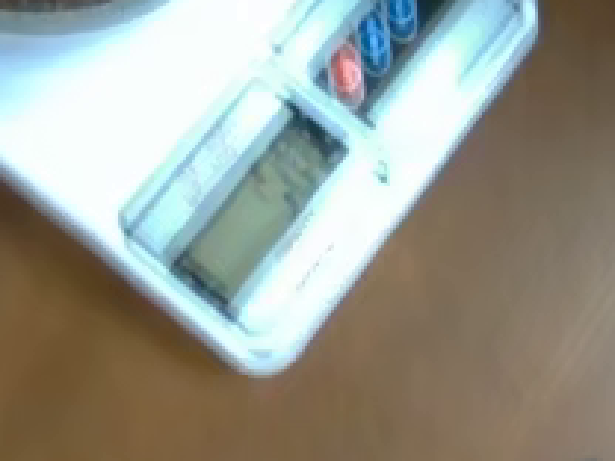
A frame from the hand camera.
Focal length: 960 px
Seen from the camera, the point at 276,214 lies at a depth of 29.6 cm.
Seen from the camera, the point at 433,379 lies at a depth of 31.0 cm.
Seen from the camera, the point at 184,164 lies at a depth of 29.1 cm.
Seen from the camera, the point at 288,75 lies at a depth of 30.3 cm.
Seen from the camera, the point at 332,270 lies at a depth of 29.7 cm.
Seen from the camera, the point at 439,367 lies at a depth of 31.1 cm.
